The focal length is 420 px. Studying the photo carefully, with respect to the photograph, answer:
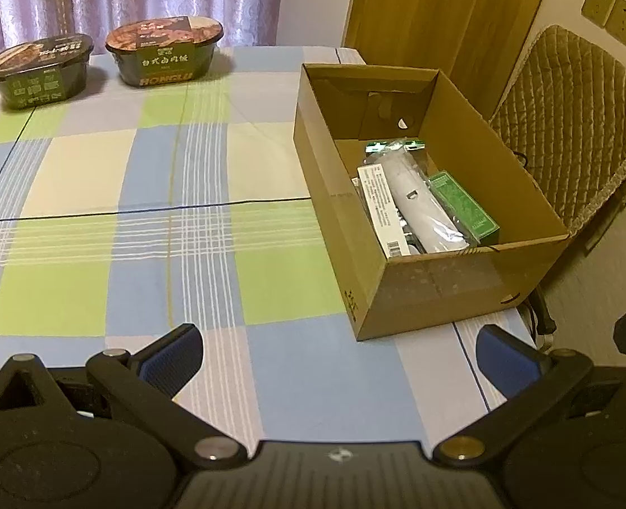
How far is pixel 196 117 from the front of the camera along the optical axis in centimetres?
61.8

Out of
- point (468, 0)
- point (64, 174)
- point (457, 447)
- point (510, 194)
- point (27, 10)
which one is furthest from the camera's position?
point (27, 10)

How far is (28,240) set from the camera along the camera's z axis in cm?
43.4

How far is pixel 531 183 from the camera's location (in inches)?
16.15

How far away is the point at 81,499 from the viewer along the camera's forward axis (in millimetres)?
46

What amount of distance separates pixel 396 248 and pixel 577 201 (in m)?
0.603

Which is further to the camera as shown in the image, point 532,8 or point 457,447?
point 532,8

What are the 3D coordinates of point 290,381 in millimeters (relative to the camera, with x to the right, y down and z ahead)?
(-22, 120, 382)

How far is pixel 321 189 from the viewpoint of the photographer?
1.570 feet

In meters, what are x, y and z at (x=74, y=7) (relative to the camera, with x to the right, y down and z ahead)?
(-0.948, -0.928, 1.217)

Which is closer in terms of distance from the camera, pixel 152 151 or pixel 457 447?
pixel 457 447

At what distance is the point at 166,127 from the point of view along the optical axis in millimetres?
595

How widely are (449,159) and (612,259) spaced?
52.6cm

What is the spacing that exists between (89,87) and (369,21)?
59.3 centimetres

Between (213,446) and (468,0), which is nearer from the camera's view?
(213,446)

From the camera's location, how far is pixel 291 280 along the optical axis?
45.6 centimetres

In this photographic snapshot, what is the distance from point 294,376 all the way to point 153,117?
46.4cm

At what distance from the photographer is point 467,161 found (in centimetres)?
52.9

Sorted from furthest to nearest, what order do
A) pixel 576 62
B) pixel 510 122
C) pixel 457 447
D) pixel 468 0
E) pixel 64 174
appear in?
pixel 510 122 > pixel 468 0 > pixel 576 62 > pixel 64 174 > pixel 457 447

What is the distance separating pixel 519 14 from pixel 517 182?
716mm

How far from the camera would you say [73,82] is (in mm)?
599

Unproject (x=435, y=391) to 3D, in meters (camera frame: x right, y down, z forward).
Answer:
(0.120, 0.138, 0.388)

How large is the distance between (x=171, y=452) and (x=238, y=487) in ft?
0.054
